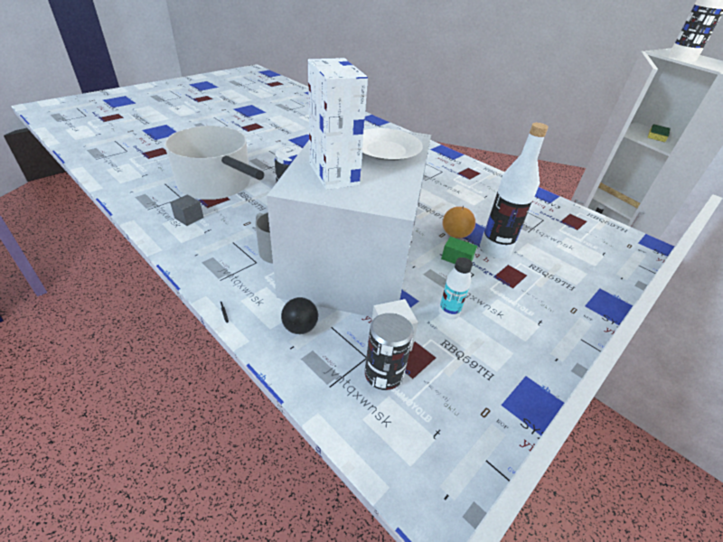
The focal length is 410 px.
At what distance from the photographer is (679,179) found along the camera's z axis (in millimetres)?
1494

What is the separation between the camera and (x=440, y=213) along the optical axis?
3.561 ft

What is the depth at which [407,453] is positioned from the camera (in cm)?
59.4

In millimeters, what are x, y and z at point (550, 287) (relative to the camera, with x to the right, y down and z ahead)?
(413, 36, 891)

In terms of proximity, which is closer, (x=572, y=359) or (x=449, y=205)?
(x=572, y=359)

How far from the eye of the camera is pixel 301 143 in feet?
4.43

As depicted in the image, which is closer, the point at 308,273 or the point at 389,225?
the point at 389,225

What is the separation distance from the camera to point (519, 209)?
86.7 centimetres

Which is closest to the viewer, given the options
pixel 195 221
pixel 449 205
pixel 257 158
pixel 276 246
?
pixel 276 246

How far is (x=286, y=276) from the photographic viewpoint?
2.519 feet

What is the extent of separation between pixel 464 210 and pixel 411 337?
1.529 ft

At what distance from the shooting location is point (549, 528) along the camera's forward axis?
1.32m

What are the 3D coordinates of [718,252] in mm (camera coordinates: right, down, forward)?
(1032, -54, 1180)

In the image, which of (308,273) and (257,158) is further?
(257,158)

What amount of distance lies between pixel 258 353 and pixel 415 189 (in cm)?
39.4

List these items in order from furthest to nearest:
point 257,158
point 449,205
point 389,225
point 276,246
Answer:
point 257,158, point 449,205, point 276,246, point 389,225

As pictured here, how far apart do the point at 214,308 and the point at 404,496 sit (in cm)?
46.9

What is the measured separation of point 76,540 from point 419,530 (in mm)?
1237

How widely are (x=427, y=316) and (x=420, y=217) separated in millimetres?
351

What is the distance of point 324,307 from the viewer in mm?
800

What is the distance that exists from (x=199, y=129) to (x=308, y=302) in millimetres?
695

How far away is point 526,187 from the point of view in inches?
32.82

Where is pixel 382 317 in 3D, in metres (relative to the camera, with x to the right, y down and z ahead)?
(0.033, 0.071, 0.626)
